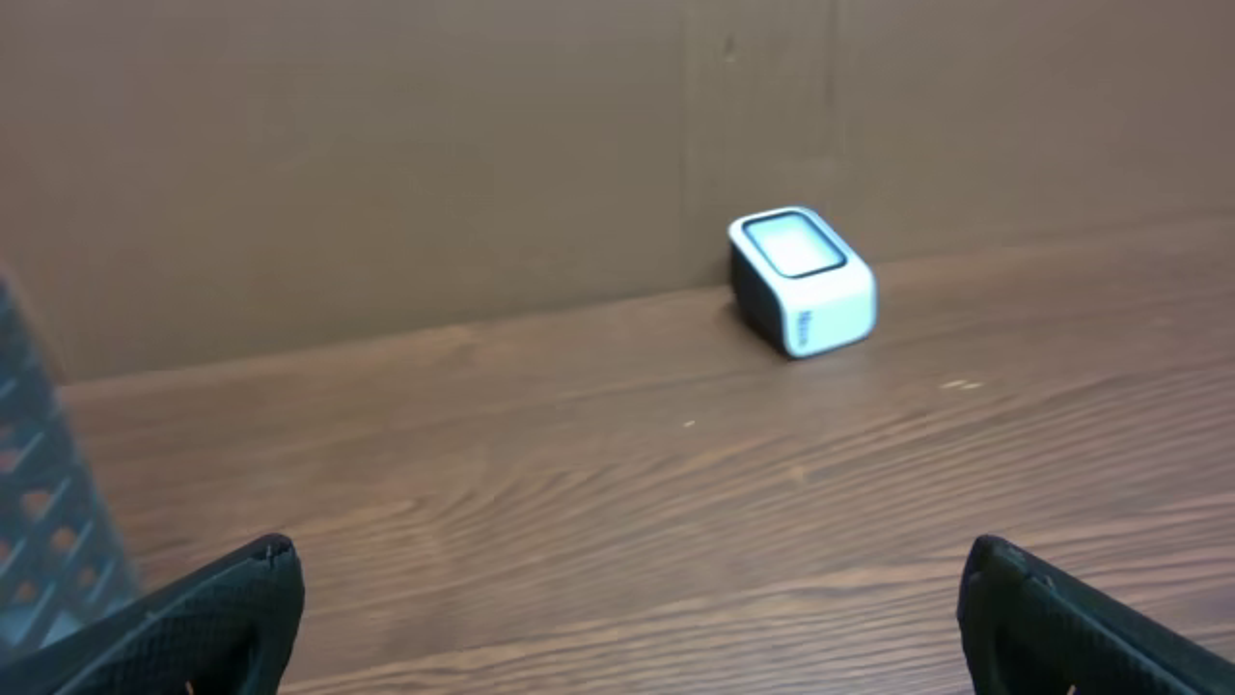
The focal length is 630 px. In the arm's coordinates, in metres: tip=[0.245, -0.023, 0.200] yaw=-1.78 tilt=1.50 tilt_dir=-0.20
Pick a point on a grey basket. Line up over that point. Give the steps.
Grey basket: pixel (66, 570)
Spot straight below the gripper: below the image
Error right in the image ≈ -0.214 m
Error up in the image ≈ 0.093 m
Image right, in the arm's axes = (cos(yaw), sin(yaw)) = (cos(-1.78), sin(-1.78)) = (-0.208, -0.978)
Image up, in the arm's axes = (-sin(yaw), cos(yaw)) = (0.978, -0.208)
Move = error right * image right + error up * image up = -0.214 * (-0.208, -0.978) + 0.093 * (0.978, -0.208) = (0.135, 0.190) m
New position = tip + move = (0.245, -0.023) + (0.135, 0.190) = (0.380, 0.167) m
Distance to move = sqrt(0.135^2 + 0.190^2) = 0.233 m
Lined up before moving (within 0.02 m)? 0.233 >= 0.02, so no
